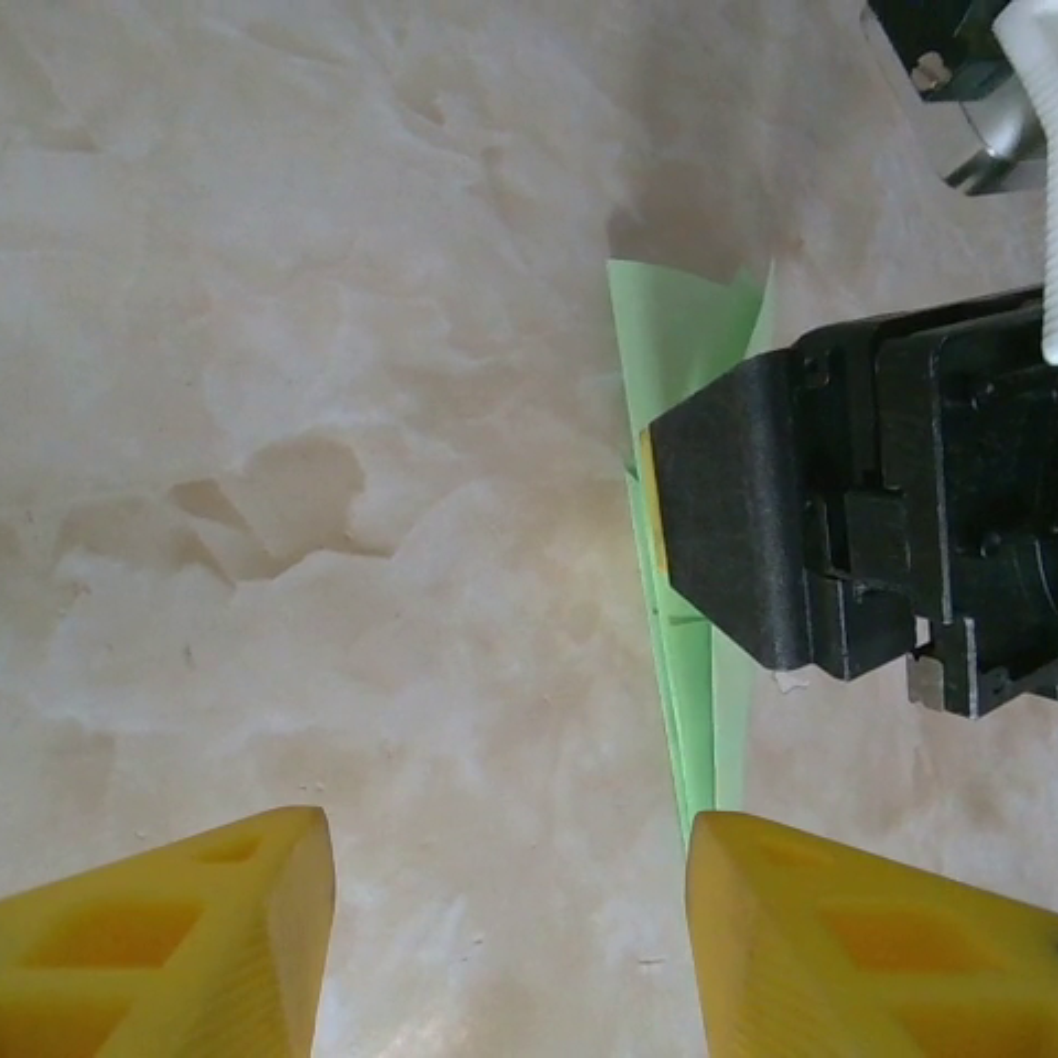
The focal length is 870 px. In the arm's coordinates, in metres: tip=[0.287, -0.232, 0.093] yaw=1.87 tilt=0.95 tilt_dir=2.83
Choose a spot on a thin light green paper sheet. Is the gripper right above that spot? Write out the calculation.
Thin light green paper sheet: pixel (686, 329)
Going straight down, the gripper lands at: (228, 820)
Error right in the image ~ 0.124 m
Error up in the image ~ 0.137 m
Image right, in the arm's axes = (cos(yaw), sin(yaw)) = (cos(1.87), sin(1.87)) = (-0.295, 0.956)
Image up, in the arm's axes = (-sin(yaw), cos(yaw)) = (-0.956, -0.295)
Move = error right * image right + error up * image up = 0.124 * (-0.295, 0.956) + 0.137 * (-0.956, -0.295) = (-0.168, 0.078) m
Goal = tip + move = (0.287, -0.232) + (-0.168, 0.078) = (0.119, -0.154) m
Length of the move = sqrt((-0.168)**2 + 0.078**2) = 0.185 m
Lined up (within 0.02 m)? 0.185 >= 0.02, so no
